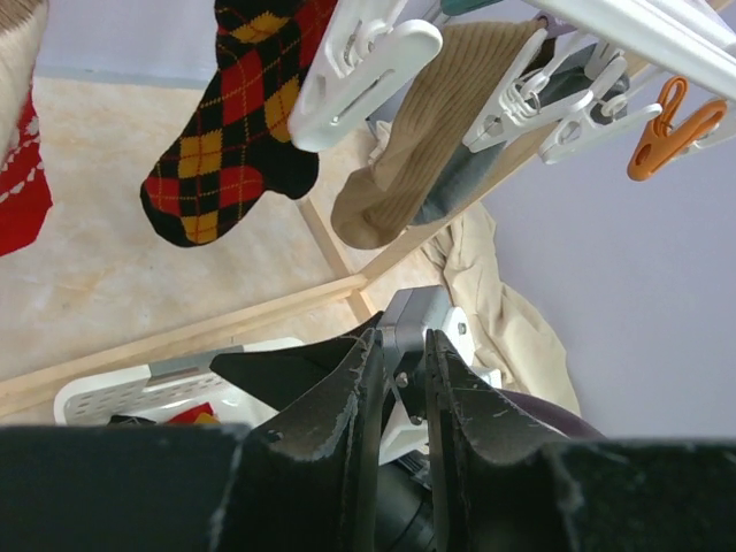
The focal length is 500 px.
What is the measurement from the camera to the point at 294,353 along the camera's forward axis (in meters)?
0.306

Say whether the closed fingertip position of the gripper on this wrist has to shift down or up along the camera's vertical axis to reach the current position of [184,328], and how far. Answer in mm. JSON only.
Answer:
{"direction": "down", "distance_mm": 29}

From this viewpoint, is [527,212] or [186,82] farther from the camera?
[527,212]

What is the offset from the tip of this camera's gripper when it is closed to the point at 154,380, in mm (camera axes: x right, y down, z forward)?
(-177, 62, 252)

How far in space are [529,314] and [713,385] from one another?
280 mm

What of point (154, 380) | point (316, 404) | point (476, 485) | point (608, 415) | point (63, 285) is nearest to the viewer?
point (476, 485)

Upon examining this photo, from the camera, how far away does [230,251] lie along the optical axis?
59.1 cm

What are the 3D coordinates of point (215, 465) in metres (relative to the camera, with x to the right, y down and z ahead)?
(-0.010, 0.012, 0.033)

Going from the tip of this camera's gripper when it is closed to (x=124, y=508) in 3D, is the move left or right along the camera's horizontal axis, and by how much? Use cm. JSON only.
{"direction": "left", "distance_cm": 2.6}

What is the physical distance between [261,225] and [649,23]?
526 millimetres

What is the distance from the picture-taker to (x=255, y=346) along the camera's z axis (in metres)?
0.453

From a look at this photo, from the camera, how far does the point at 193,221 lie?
40.2 centimetres

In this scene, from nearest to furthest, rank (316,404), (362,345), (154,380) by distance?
(316,404) < (362,345) < (154,380)

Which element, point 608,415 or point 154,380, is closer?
point 154,380

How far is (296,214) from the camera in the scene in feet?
2.237

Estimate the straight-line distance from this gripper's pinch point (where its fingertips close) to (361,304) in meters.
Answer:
0.509

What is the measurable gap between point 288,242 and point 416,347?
47.9cm

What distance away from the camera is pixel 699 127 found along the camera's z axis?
241mm

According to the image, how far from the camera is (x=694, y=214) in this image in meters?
0.654

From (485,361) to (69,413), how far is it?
1.822ft

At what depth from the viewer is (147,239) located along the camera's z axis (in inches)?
21.12

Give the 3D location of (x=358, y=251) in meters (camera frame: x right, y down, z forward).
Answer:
(-0.013, -0.036, 0.719)

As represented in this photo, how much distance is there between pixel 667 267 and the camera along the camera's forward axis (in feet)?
2.264

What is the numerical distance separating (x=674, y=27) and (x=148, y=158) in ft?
1.804

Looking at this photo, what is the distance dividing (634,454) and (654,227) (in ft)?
2.545

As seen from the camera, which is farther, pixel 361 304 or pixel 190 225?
pixel 361 304

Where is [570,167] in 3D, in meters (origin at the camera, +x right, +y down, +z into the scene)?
(0.318, -0.170, 0.755)
